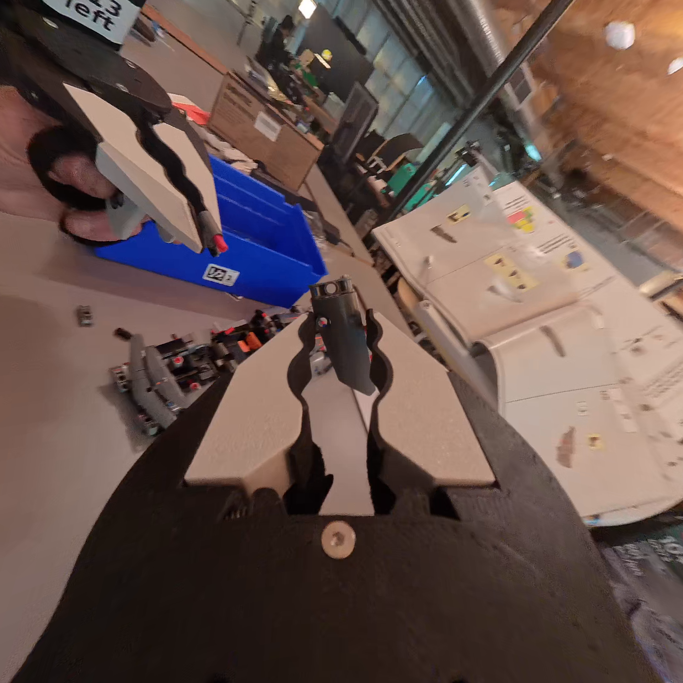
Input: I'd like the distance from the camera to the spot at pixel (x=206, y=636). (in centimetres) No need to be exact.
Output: about 4 cm
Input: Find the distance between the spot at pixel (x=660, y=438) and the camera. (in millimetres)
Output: about 351 mm
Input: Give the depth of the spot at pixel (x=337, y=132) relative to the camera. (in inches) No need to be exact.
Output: about 63 in
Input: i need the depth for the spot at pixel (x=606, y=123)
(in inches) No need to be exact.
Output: about 182 in
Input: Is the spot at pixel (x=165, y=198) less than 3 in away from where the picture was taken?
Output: nope
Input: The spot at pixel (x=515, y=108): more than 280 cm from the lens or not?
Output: yep
